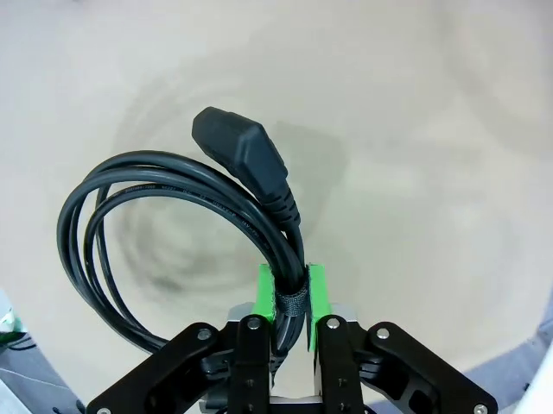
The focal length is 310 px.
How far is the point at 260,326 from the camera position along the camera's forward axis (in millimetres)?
103

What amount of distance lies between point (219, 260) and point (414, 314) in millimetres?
174

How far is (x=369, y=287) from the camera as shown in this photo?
0.771ft

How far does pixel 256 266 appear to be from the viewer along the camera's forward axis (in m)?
0.224

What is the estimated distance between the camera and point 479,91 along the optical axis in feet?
0.588

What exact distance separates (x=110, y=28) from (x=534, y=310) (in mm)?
486

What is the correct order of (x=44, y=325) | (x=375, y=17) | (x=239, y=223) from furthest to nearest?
(x=44, y=325) → (x=375, y=17) → (x=239, y=223)

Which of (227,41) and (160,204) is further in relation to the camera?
(160,204)

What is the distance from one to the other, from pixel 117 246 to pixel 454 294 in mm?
284

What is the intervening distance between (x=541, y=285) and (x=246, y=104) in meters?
0.350

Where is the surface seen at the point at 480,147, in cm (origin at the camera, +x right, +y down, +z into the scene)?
(15.2, -5.0, 19.5)

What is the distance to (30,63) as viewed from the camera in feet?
0.525

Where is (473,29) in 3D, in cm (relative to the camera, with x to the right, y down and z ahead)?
(13.9, -13.1, 16.2)

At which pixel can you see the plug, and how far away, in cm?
(238,142), 9.6 cm

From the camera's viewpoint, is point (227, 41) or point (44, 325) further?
point (44, 325)

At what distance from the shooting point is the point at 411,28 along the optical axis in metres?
0.164

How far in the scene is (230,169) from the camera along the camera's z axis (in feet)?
0.344

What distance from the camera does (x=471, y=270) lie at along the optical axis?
0.771 ft
